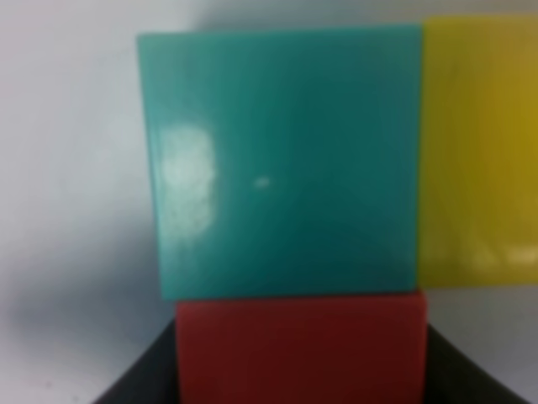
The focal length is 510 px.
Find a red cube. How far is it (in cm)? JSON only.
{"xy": [299, 347], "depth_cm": 9.4}
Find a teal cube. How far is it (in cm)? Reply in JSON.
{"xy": [286, 165], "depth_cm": 8.6}
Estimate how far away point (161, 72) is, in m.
0.083
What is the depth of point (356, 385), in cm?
9.5
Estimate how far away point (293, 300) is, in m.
0.092
